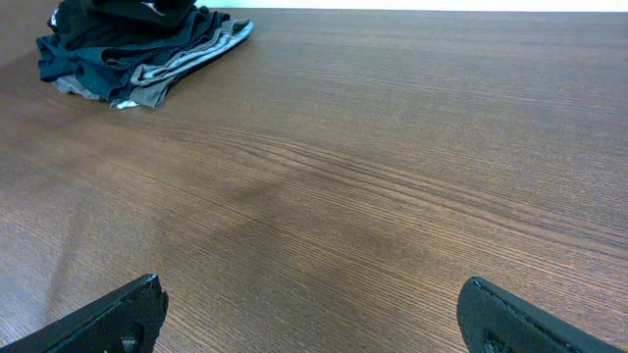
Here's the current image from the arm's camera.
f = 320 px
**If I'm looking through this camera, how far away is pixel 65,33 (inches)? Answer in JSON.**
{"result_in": 19.1}

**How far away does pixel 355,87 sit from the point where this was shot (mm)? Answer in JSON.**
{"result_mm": 417}

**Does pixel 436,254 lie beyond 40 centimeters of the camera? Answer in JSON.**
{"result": false}

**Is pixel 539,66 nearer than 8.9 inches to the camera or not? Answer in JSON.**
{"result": false}

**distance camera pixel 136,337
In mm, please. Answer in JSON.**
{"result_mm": 82}

